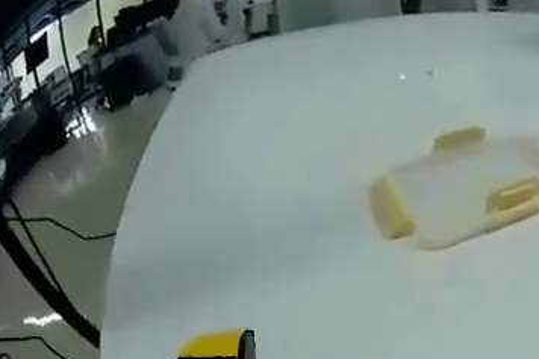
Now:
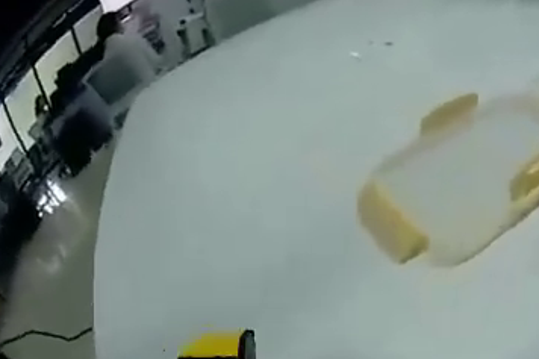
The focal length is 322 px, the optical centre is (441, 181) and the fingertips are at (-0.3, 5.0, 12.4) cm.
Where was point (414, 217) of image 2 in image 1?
[408, 209]
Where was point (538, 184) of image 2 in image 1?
[513, 205]
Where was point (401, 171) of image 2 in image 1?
[409, 173]
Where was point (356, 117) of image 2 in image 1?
[387, 125]
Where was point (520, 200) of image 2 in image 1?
[493, 214]
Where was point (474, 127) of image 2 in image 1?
[478, 155]
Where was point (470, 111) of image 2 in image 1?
[477, 141]
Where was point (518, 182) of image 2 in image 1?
[493, 199]
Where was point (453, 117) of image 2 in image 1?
[462, 142]
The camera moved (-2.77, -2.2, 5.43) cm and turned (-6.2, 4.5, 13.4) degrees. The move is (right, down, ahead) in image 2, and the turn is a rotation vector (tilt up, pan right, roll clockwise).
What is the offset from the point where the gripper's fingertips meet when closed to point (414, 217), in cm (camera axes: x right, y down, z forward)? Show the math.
Match in image 1: (408, 209)
Lens distortion: small
With the camera's turn undone = (408, 209) rotated by (6.2, -4.5, -13.4) degrees = (386, 184)
Parallax in y = 184 − 217 = -33 px
Pixels from centre = 184 − 181 = 3 px
Depth = (focal length × move down − pixels from centre × move ahead) / parallax = (322 × (-2.2) − 3 × 5.43) / (-33) = (-708.4 − 16.29) / (-33) = -724.69 / (-33) = 22.0 cm
Right of the camera = (x − centre x) × depth / focal length = (414 − 441) × 22.0 / 322 = -1.8 cm
Down from the camera = (y − centre y) × depth / focal length = (217 − 181) × 22.0 / 322 = 2.5 cm
Offset = (right, down, depth) − fingertips = (-1.8, 2.5, 22.0) − (-0.3, 5.0, 12.4) = (-1.5, -2.5, 9.6) cm
Is that point where the fingertips would close? no
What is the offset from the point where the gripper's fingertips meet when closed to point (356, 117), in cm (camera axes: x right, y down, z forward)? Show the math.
Match in image 1: (387, 125)
Lens distortion: too large to triangulate
Depth ≈ 31.9 cm
Right of the camera ≈ -8.8 cm
Down from the camera ≈ -6.6 cm
Offset = (right, down, depth) − fingertips = (-8.8, -6.6, 31.9) − (-0.3, 5.0, 12.4) = (-8.5, -11.6, 19.5) cm
Is that point where the fingertips would close? no
